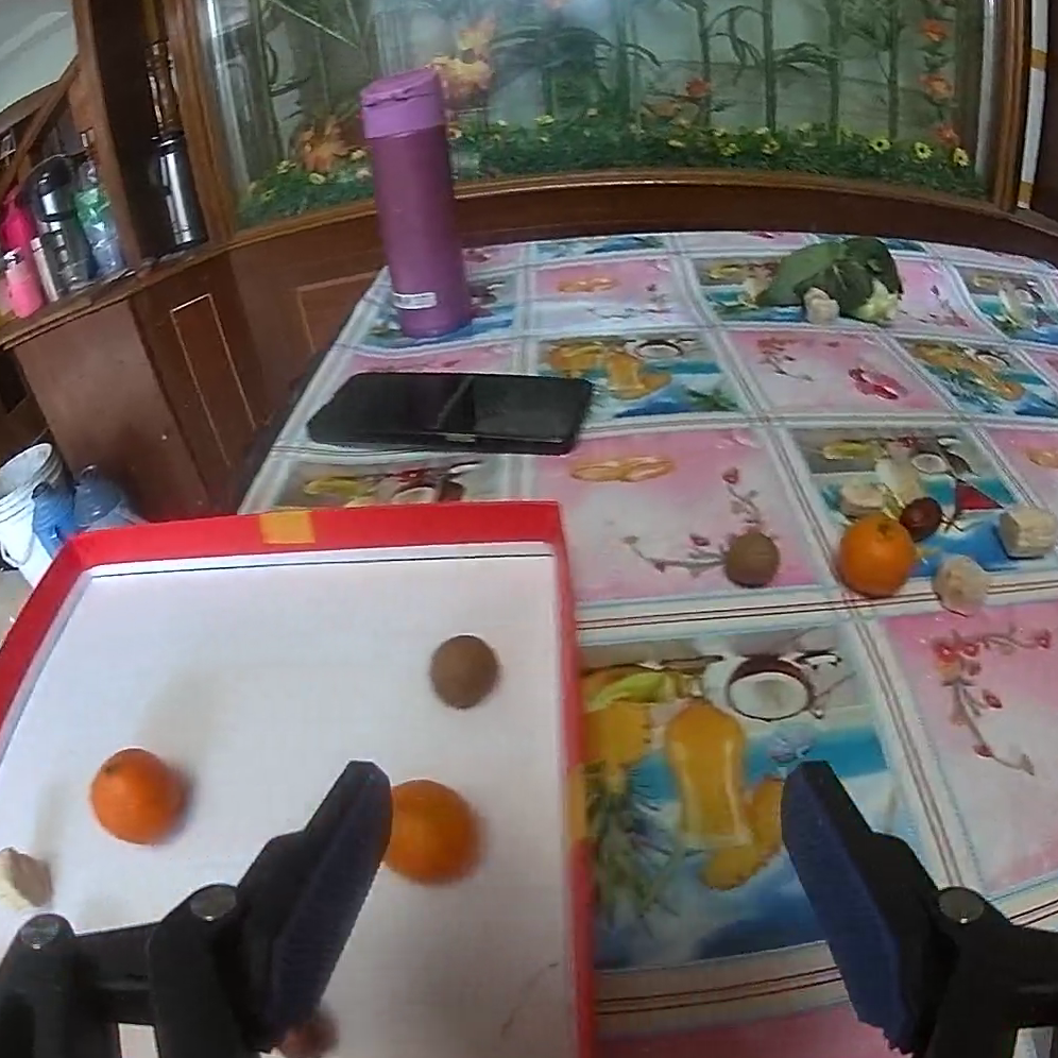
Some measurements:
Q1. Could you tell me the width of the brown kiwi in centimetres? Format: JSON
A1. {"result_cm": 2.6}

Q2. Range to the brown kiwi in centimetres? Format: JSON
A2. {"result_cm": 22.4}

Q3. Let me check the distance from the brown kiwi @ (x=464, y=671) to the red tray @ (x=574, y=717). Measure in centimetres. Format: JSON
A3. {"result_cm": 4.6}

